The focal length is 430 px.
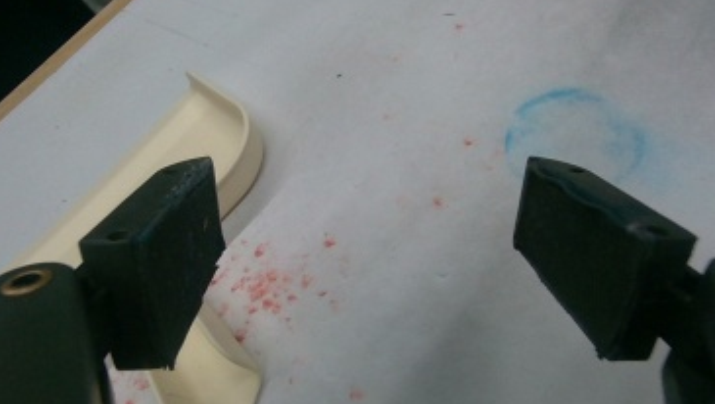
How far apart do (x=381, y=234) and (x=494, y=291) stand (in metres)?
0.047

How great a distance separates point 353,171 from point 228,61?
13.7 cm

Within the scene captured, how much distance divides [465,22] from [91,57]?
306 millimetres

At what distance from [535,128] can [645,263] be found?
0.346ft

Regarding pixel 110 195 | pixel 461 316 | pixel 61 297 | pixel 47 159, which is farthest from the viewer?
pixel 47 159

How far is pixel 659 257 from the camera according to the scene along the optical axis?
70mm

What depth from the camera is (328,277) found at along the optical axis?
163 millimetres

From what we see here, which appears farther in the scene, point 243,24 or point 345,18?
point 243,24

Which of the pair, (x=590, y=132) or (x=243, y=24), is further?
(x=243, y=24)

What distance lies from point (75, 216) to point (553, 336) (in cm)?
24.7

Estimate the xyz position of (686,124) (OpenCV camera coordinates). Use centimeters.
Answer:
(11.2, -2.6, 14.7)

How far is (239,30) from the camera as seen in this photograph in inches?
11.14

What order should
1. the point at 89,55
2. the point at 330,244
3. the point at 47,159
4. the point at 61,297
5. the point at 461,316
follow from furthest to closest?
the point at 89,55 > the point at 47,159 > the point at 330,244 > the point at 461,316 > the point at 61,297

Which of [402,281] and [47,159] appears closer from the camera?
[402,281]

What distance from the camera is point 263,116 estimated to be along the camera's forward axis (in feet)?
0.746

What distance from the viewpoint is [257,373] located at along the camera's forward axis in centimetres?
14.9

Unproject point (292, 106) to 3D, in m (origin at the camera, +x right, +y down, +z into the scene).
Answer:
(-0.034, -0.050, 0.223)

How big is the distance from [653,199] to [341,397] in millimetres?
119

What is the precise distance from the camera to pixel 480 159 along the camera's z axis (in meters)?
0.167

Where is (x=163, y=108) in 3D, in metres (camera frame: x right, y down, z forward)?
(-0.123, -0.059, 0.266)

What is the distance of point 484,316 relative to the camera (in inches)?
5.38

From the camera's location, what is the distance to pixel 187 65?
0.929 feet

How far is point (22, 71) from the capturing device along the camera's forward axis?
143.2 centimetres
